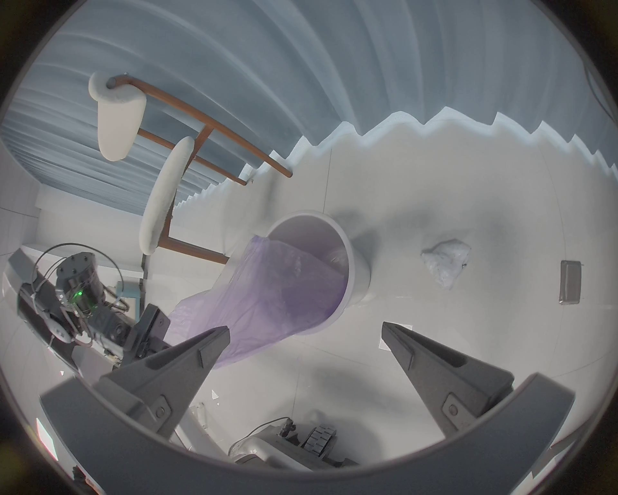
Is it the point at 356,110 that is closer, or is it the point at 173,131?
the point at 356,110

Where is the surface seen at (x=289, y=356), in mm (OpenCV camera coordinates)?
(-67, 385, 524)

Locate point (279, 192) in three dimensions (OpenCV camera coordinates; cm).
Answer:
(-12.9, -24.2, 70.9)

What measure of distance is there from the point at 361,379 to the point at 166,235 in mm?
663

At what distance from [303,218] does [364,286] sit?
0.738 ft

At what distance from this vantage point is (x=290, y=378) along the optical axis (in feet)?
1.657

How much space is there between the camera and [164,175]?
0.315m

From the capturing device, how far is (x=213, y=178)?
3.101 feet

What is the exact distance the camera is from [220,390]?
2.258 ft

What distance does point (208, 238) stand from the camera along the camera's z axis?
991mm

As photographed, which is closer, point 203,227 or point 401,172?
point 401,172

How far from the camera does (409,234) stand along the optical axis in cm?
40.7

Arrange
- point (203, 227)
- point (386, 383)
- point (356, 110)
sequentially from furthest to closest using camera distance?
point (203, 227) > point (356, 110) > point (386, 383)

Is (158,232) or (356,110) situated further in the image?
(356,110)

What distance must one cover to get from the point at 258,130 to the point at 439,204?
0.658 meters

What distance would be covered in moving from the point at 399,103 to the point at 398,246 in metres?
0.455

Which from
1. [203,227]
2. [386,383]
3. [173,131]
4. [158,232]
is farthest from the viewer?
[203,227]

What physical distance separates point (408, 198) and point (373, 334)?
0.396m

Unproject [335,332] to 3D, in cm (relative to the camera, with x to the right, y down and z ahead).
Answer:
(8.1, 25.4, 46.4)

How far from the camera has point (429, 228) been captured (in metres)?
0.379

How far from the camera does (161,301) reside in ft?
4.800

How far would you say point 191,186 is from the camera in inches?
43.41

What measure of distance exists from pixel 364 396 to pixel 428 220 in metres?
0.527
